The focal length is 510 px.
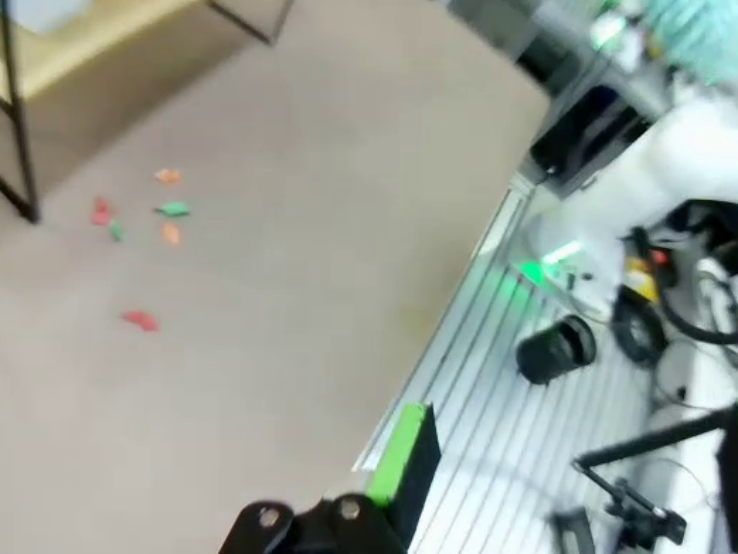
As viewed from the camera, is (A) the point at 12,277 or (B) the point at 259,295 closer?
(A) the point at 12,277

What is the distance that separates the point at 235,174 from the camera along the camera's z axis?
1.857 feet

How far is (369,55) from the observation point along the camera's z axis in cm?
66.2

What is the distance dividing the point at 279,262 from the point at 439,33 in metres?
0.481

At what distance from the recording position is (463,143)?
0.697 metres

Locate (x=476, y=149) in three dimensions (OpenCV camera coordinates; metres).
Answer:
(0.154, -0.183, 0.706)

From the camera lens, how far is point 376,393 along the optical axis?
52.7 cm

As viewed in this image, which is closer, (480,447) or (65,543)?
(65,543)

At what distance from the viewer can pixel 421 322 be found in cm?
60.7

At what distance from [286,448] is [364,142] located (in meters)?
0.404

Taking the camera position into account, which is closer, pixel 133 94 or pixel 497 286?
pixel 133 94

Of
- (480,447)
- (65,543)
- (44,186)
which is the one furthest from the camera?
(480,447)

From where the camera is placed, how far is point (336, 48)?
0.638 m

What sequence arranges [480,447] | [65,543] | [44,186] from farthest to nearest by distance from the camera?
[480,447], [44,186], [65,543]

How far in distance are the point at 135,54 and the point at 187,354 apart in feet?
1.320

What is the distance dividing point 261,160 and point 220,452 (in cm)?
34.1

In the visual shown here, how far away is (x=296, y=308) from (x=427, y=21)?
0.521 m

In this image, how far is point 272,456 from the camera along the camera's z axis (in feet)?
1.425

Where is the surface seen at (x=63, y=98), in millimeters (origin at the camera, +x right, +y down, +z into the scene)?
(-343, -203, 481)

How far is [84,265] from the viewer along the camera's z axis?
0.421 meters

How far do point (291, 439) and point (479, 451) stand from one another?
26.7 centimetres

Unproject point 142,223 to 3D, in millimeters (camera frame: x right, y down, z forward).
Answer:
(-227, -55, 476)

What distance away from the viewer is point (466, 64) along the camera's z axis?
763mm
